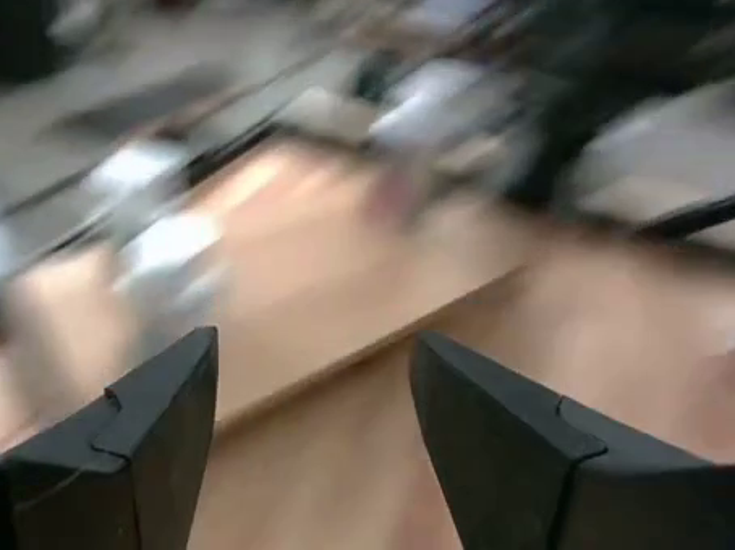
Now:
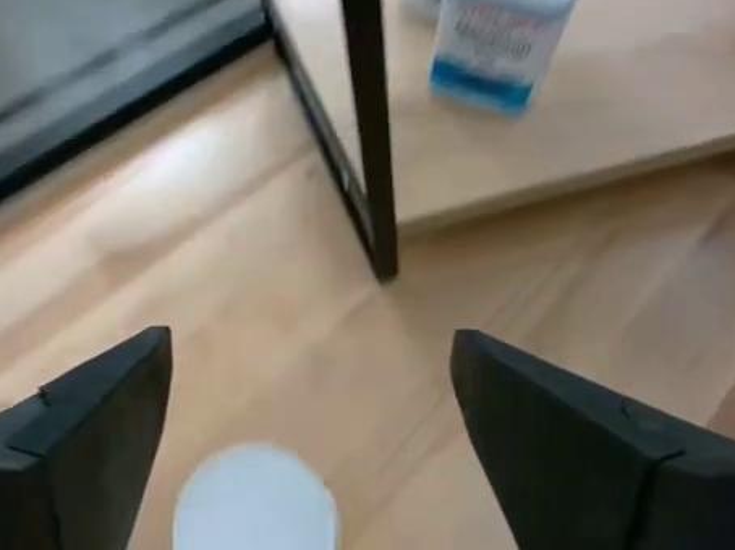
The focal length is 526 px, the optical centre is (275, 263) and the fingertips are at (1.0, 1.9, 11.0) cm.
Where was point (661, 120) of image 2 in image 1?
[312, 346]
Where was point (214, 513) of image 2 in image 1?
out of view
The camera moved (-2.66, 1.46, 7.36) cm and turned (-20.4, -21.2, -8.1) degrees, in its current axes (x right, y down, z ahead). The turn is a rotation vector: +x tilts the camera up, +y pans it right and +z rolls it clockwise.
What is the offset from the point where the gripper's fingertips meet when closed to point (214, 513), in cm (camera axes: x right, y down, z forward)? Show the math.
Match in image 1: out of view, so can't triangulate
Depth by eye ≈ 14.8 cm
Right of the camera = (x − centre x) × depth / focal length = (214 − 275) × 14.8 / 526 = -1.7 cm
Down from the camera = (y − centre y) × depth / focal length = (513 − 263) × 14.8 / 526 = 7.0 cm
From the fingertips = (right, down, depth) − fingertips = (-1.7, 7.0, 14.8) − (1.0, 1.9, 11.0) = (-2.7, 5.1, 3.8) cm
Between the fingers? no
